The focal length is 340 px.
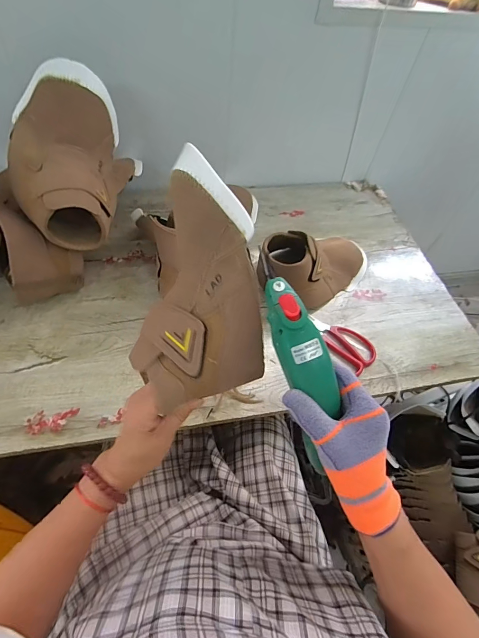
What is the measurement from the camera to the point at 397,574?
0.296m

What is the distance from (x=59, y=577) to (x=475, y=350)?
0.750 metres

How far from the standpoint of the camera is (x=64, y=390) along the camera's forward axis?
0.538 m

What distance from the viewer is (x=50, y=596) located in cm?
30.9

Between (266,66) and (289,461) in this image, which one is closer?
(289,461)

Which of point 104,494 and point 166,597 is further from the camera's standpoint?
point 104,494

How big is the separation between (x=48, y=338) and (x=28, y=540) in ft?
1.149

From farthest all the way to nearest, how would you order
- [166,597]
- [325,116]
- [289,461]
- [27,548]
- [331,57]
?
[325,116] → [331,57] → [289,461] → [27,548] → [166,597]

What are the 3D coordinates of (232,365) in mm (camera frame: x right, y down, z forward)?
(-7, 45, 323)

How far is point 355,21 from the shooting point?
2.187 ft

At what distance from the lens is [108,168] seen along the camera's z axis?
612 millimetres

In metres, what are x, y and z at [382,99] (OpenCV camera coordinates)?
(0.338, -0.516, 0.791)

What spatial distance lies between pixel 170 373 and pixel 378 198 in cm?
86.1

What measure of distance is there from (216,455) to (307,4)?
0.856 m

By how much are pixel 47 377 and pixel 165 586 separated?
0.403 meters

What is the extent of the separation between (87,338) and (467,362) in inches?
28.01

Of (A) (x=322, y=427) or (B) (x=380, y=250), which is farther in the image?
(B) (x=380, y=250)

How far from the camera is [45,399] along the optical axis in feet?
1.727

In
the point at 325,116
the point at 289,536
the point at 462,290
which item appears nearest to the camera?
the point at 289,536

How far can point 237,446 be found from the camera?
597 millimetres

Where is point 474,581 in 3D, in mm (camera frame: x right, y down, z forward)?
(432, 484, 619)

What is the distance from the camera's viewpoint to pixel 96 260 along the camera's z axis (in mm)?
707

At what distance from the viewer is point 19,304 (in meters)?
0.612
